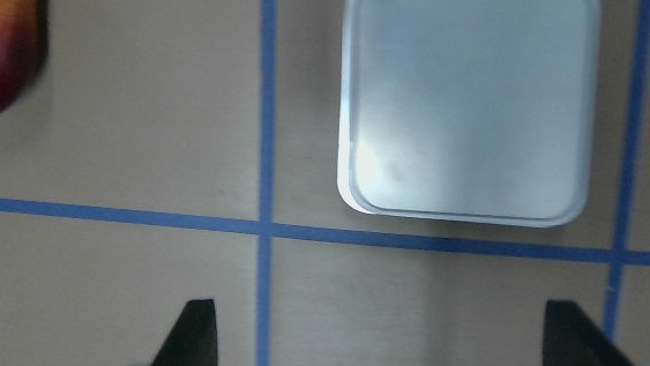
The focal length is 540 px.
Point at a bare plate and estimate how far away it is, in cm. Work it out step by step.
Pixel: (468, 94)
Edges: (343, 90), (592, 102)
Apparent span = √((592 − 343)² + (102 − 90)²) = 249 px
Actual span ≈ 15.3 cm
Depth = focal length × actual span / apparent span = 540 × 15.3 / 249 = 33.2 cm
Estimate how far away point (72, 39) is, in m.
0.366
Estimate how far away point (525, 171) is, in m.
0.337
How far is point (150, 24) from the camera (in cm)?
36.3
